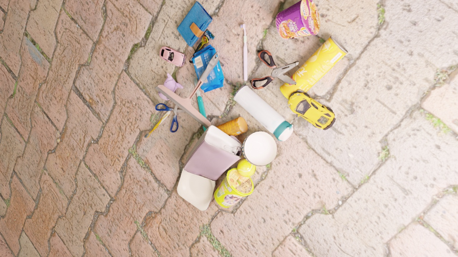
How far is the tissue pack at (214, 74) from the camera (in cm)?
118.4
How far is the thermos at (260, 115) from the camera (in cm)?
108.6
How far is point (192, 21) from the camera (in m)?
1.181
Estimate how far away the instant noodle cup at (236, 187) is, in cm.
117.6
